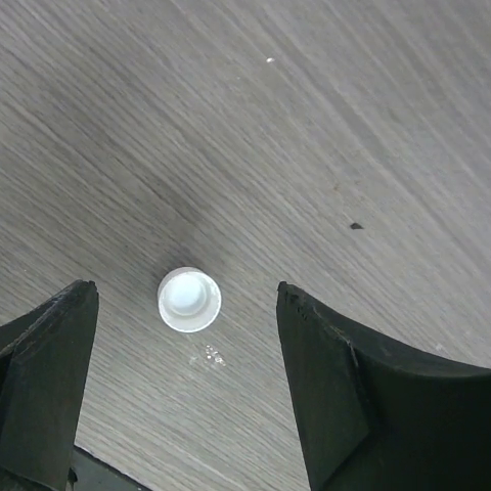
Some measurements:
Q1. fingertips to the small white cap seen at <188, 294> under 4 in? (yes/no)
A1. yes

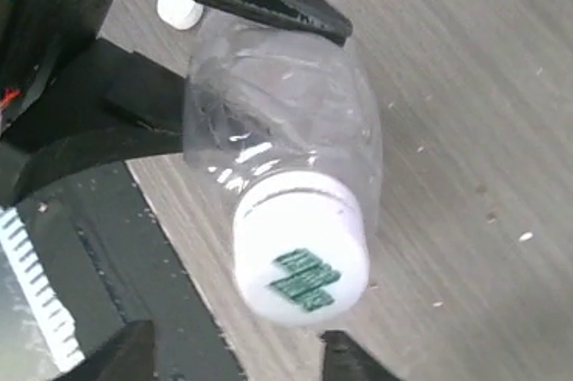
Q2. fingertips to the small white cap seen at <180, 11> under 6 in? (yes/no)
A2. no

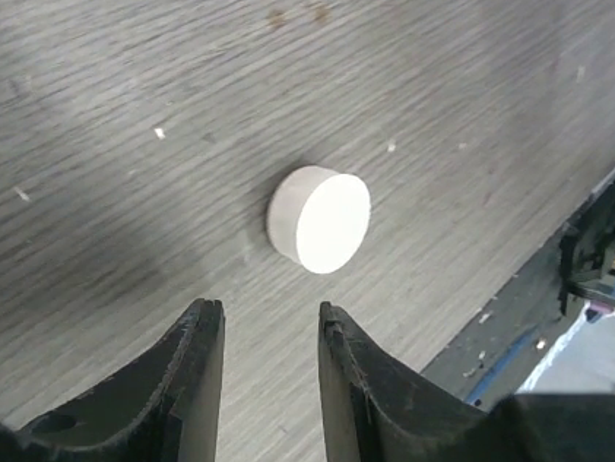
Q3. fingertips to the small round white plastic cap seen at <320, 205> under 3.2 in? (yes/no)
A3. yes

